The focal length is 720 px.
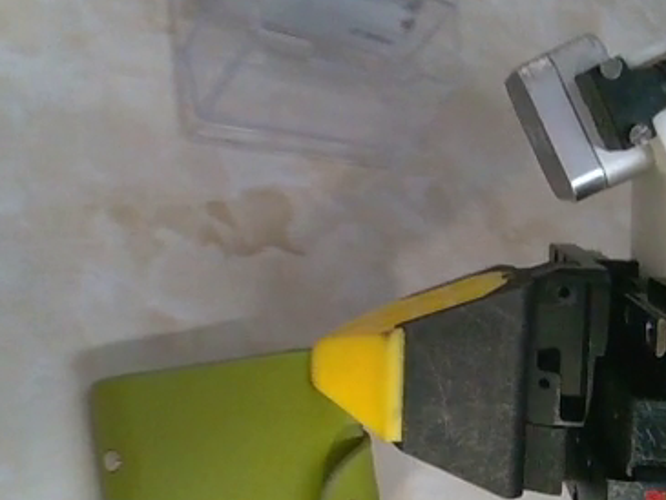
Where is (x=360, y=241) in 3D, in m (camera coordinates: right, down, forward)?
(0.011, -0.003, 0.297)

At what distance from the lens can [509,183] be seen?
38.2cm

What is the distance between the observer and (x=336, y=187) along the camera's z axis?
296mm

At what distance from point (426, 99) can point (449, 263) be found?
8.2cm

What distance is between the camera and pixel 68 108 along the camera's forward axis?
0.225 m

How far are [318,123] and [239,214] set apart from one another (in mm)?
61

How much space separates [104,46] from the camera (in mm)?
240

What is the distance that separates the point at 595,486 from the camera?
0.181 metres

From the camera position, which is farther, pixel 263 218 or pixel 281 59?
pixel 281 59

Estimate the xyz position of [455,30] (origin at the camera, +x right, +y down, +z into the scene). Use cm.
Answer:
(6.5, -11.7, 38.7)

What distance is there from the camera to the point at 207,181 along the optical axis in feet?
0.833

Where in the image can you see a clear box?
[274, 86]

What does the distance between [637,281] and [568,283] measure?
0.030m

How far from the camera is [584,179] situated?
7.67 inches

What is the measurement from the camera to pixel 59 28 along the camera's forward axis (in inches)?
9.09

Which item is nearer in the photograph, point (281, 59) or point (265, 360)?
point (265, 360)

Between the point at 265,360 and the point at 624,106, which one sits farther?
the point at 265,360

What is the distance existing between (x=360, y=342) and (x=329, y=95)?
0.136 metres
